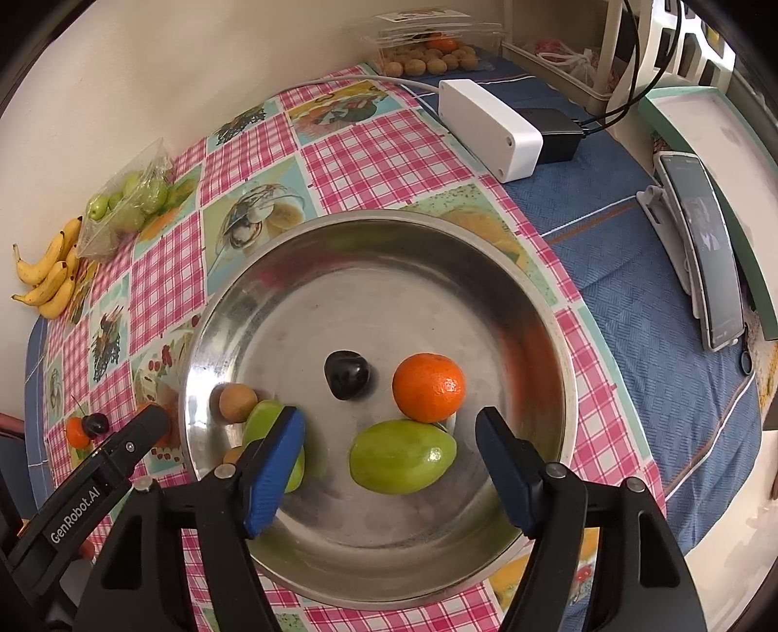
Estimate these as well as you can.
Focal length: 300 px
Assuming the metal bowl at x=387, y=286 stays put, should the orange at x=428, y=382 be carried down or up in the picture to reach it?
a) down b) up
b)
Is the 50mm opening of the gripper wide enough for the orange at x=428, y=382?
a) No b) Yes
b)
